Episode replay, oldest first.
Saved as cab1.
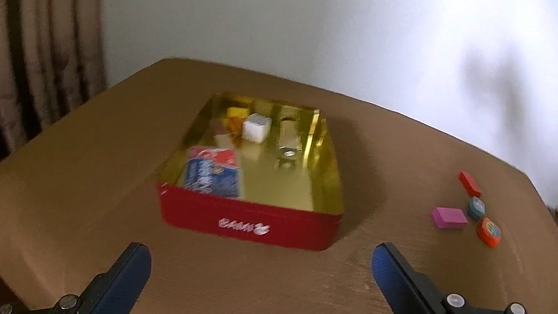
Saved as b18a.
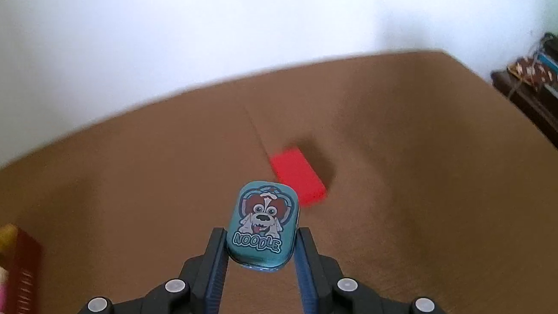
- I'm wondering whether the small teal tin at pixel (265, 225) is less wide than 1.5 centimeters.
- nope
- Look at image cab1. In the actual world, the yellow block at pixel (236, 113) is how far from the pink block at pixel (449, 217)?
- Looks like 35.2 centimeters.
